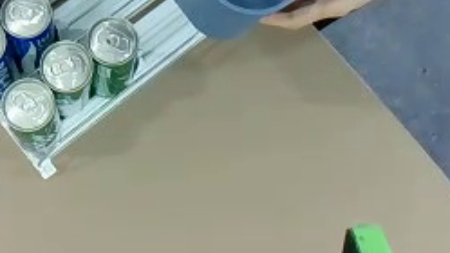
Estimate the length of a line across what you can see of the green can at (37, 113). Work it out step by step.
Real span ≈ 4.8 cm
Endpoints: (7, 126), (54, 107)
Span in the image = sqrt((54 - 7)^2 + (126 - 107)^2) = 51 px
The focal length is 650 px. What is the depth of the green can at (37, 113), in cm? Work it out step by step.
Distance = focal length * real span / span in the image = 650 * 4.8 / 51 = 61.2 cm
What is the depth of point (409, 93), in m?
1.773
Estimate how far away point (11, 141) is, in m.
0.735
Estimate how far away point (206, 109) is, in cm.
76.4
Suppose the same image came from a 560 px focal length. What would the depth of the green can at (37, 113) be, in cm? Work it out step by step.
Distance = focal length * real span / span in the image = 560 * 4.8 / 51 = 52.7 cm
